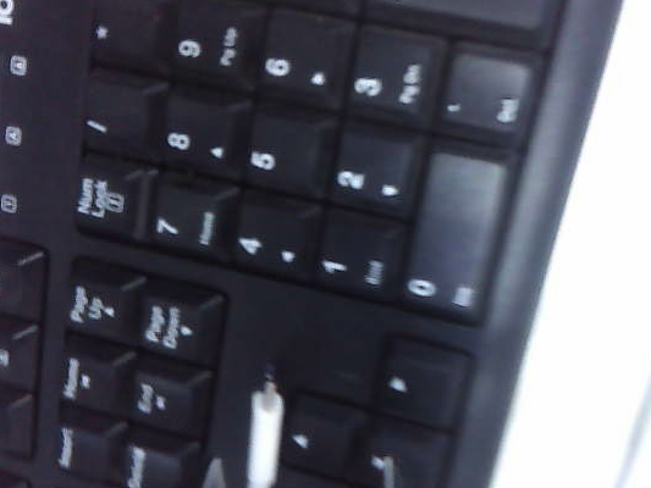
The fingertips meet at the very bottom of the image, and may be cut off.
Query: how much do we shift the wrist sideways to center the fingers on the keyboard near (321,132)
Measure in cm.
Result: right by 0.2
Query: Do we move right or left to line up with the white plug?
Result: left
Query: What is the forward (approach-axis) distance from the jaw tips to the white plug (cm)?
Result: 1.9
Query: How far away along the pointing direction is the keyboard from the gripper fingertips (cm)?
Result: 4.4
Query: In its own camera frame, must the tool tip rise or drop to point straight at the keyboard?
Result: up
